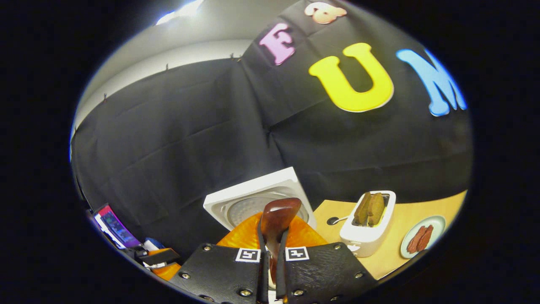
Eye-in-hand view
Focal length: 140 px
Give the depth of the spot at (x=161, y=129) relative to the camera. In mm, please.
672 mm.
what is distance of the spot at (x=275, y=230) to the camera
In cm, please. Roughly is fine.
9 cm.
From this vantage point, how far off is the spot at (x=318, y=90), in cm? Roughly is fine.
50 cm.
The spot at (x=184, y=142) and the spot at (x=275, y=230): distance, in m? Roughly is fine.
0.91 m.
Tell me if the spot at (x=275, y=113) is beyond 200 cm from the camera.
Nope.
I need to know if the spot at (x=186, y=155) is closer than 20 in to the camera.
Nope.
